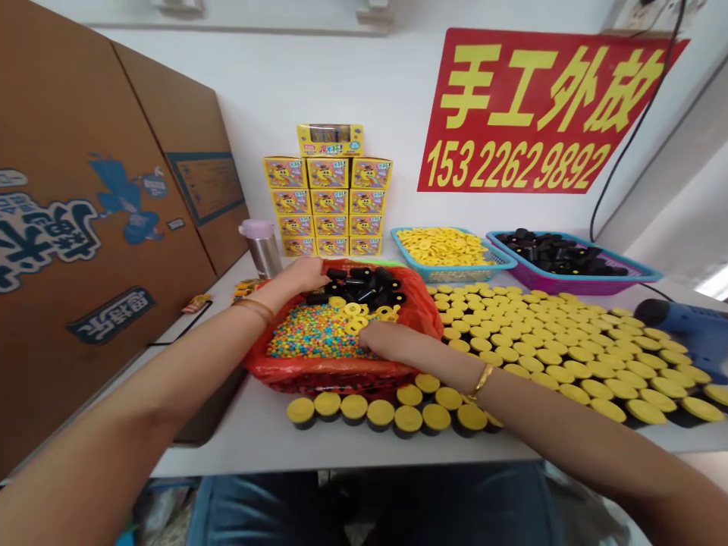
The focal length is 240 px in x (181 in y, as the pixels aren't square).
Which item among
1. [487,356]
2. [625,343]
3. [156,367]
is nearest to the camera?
[156,367]

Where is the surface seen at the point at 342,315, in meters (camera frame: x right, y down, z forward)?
(-0.041, 0.107, 0.458)

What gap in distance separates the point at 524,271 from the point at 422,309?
14.55 inches

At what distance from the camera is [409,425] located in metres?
0.272

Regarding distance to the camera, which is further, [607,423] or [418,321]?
[418,321]

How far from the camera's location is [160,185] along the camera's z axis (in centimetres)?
41.9

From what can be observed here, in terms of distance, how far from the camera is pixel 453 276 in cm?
61.8

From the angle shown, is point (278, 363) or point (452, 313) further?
point (452, 313)

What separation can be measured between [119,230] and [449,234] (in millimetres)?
739

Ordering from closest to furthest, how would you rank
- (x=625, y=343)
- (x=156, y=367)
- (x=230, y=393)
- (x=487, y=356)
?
1. (x=156, y=367)
2. (x=230, y=393)
3. (x=487, y=356)
4. (x=625, y=343)

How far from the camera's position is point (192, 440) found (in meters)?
0.265

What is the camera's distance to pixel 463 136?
2.335ft

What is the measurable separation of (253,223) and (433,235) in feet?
1.620

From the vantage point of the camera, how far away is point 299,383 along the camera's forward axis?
1.080 feet

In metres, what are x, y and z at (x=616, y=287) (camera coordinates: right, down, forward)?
(0.593, 0.045, 0.571)

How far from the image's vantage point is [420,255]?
0.660m

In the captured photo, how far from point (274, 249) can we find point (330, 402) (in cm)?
45.6

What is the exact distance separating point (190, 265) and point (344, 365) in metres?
0.451

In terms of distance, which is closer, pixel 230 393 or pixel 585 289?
pixel 230 393

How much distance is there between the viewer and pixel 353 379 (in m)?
0.323

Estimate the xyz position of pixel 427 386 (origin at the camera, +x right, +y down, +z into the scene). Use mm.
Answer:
(84, 199, 316)

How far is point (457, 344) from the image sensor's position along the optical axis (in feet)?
1.269

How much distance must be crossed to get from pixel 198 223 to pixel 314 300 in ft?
1.145
